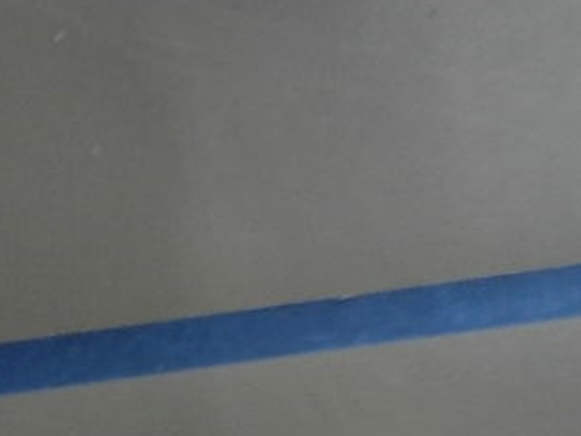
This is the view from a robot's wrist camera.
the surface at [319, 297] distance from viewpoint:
16.9 centimeters
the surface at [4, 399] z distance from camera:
16.9 centimeters
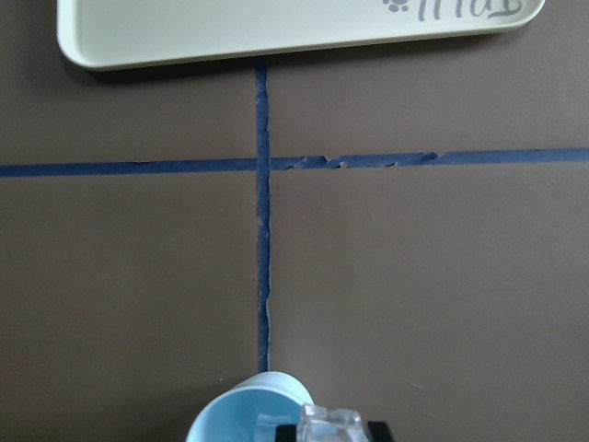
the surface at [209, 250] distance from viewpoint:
32.0 centimeters
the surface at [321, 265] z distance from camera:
31.4 centimeters
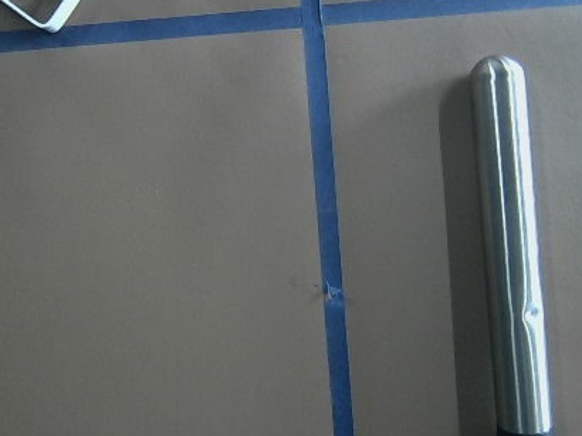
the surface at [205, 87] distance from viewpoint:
31.2 centimeters
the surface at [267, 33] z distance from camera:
31.1 centimeters
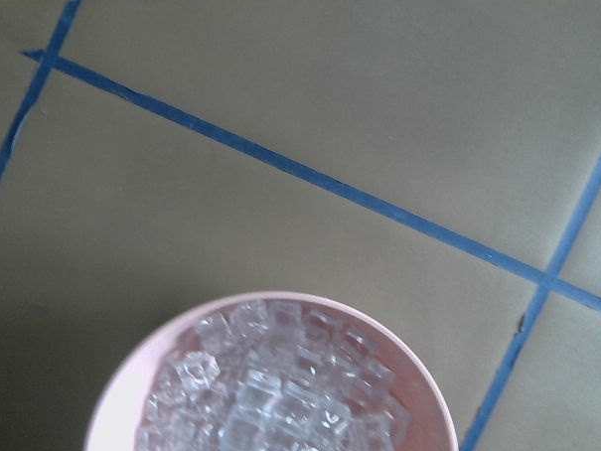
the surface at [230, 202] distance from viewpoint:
33.9 centimeters
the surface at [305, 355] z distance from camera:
29.0 centimeters
